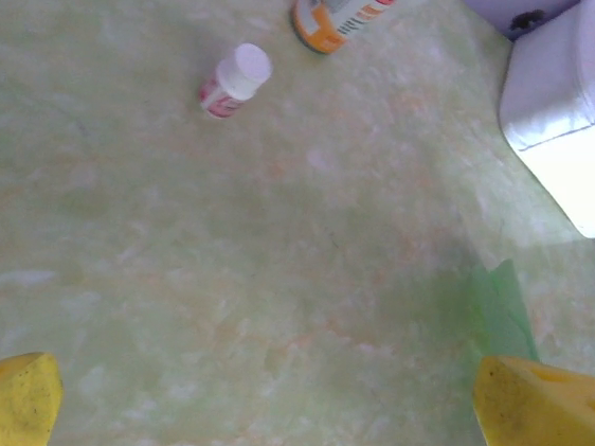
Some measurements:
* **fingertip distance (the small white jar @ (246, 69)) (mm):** 191
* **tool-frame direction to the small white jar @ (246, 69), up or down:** up
